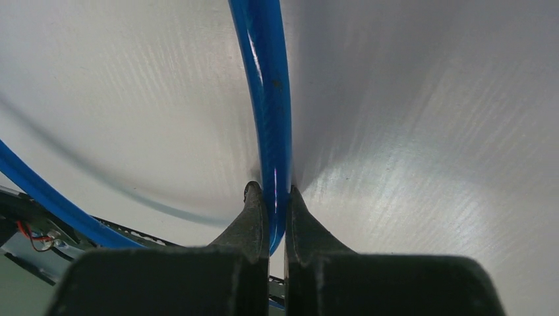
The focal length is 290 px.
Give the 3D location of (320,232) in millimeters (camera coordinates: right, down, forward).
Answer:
(12, 23, 87)

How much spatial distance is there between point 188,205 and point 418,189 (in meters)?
0.147

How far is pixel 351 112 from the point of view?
103 millimetres

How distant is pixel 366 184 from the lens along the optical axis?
0.128 m

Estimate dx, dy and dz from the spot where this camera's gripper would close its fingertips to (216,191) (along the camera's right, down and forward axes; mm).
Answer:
(-38, 4, 23)

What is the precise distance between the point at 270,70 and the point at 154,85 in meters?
0.064

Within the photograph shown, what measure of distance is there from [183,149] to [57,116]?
85 millimetres

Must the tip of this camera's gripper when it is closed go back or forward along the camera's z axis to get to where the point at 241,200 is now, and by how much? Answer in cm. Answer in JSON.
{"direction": "forward", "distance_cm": 2.1}

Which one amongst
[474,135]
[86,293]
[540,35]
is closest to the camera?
[86,293]

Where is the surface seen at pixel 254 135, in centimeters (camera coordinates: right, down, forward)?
(-1.2, -1.0, 12.6)

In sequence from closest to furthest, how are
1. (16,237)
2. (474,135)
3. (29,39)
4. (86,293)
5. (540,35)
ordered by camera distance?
(86,293) < (540,35) < (474,135) < (29,39) < (16,237)

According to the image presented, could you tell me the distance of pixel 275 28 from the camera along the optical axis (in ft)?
0.272

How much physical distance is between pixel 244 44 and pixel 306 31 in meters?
0.020

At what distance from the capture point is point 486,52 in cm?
7.6

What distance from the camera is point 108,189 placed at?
8.75 inches

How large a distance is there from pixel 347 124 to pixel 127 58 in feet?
0.307

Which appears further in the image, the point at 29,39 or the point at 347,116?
the point at 29,39

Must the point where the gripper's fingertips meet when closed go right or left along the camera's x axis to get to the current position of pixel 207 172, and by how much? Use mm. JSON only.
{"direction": "left", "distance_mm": 40}

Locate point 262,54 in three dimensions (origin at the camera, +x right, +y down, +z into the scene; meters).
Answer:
(-0.006, -0.031, 0.085)

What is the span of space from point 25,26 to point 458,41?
0.546ft

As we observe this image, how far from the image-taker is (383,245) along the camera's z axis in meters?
0.159

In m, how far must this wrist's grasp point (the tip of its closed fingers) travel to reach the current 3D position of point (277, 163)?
0.047

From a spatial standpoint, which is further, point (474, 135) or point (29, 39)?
point (29, 39)

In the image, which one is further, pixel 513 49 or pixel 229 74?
pixel 229 74

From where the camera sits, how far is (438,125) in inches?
3.76

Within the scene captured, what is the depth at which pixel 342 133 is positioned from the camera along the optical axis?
0.364 ft

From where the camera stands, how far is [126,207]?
0.238 metres
